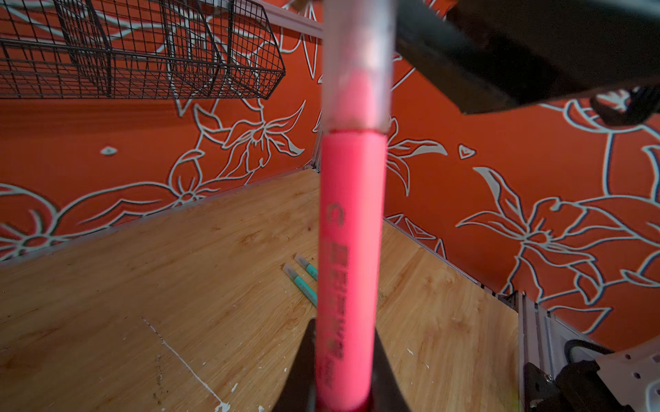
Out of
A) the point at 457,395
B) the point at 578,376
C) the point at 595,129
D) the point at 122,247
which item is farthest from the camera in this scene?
the point at 595,129

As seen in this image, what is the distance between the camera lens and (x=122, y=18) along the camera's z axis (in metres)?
0.332

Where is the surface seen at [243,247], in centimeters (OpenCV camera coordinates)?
(-19.4, 9.7, 48.7)

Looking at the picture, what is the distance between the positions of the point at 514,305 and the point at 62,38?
0.994m

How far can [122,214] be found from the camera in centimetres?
46.3

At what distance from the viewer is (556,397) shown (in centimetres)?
34.9

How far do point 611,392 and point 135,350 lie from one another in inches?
24.06

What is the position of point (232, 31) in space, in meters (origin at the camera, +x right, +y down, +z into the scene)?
(-0.188, -0.285, 0.421)

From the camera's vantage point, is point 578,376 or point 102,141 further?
point 102,141

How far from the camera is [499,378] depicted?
16.48 inches

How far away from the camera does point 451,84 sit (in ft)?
0.249

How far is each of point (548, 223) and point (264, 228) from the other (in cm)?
67.9

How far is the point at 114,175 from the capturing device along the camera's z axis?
42.1 cm

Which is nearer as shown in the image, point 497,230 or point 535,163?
point 535,163

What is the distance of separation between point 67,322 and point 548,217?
0.907 meters

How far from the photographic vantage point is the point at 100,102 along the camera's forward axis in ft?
1.186

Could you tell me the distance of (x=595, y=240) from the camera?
51.5 cm

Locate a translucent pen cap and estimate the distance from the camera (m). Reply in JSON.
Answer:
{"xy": [356, 64], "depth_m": 0.044}
